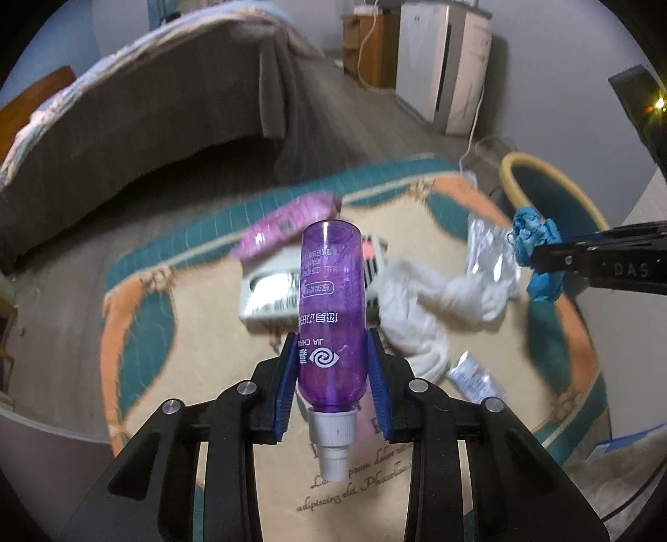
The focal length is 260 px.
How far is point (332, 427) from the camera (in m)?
0.09
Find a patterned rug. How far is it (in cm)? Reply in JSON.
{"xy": [174, 337], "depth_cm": 20.4}
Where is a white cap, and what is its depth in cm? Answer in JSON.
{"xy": [332, 430], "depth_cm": 9.0}
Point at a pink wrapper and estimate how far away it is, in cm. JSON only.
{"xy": [288, 221], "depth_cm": 23.1}
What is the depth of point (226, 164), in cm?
74.9
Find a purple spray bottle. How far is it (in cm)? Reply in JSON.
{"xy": [332, 303], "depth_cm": 10.8}
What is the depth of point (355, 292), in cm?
11.4
